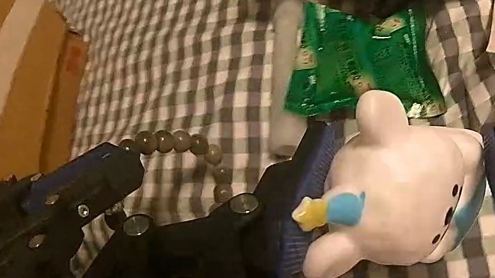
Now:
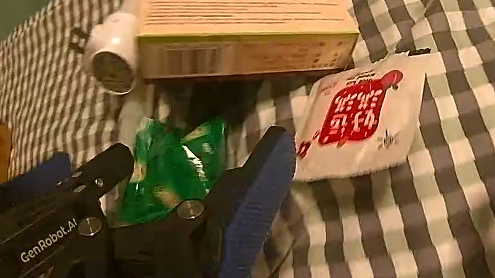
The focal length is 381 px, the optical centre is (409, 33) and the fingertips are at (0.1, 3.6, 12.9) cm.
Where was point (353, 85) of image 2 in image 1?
out of view
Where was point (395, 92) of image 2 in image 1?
out of view
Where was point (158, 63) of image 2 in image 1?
out of view
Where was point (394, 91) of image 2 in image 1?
out of view
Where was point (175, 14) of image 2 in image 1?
out of view
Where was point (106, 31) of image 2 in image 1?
out of view
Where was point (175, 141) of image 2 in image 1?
[370, 30]
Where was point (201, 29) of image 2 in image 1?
out of view
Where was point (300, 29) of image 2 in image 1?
out of view
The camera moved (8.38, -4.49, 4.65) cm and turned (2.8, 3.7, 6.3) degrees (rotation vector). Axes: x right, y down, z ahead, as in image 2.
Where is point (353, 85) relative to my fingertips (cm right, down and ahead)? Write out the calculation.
In image 1: out of view, so can't triangulate
Estimated depth ≈ 16.4 cm
Right of the camera = (x − centre x) × depth ÷ focal length = (353 − 409) × 16.4 ÷ 381 = -2.4 cm
Down from the camera = (y − centre y) × depth ÷ focal length = (85 − 33) × 16.4 ÷ 381 = 2.2 cm
From the fingertips = (right, down, depth) − fingertips = (-2.4, 2.2, 16.4) − (0.1, 3.6, 12.9) = (-2.5, -1.4, 3.5) cm
Between the fingers? no
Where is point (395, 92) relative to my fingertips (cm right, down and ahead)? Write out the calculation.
In image 1: out of view, so can't triangulate
Estimated depth ≈ 14.9 cm
Right of the camera = (x − centre x) × depth ÷ focal length = (395 − 409) × 14.9 ÷ 381 = -0.5 cm
Down from the camera = (y − centre y) × depth ÷ focal length = (92 − 33) × 14.9 ÷ 381 = 2.3 cm
From the fingertips = (right, down, depth) − fingertips = (-0.5, 2.3, 14.9) − (0.1, 3.6, 12.9) = (-0.6, -1.3, 2.0) cm
Between the fingers? no
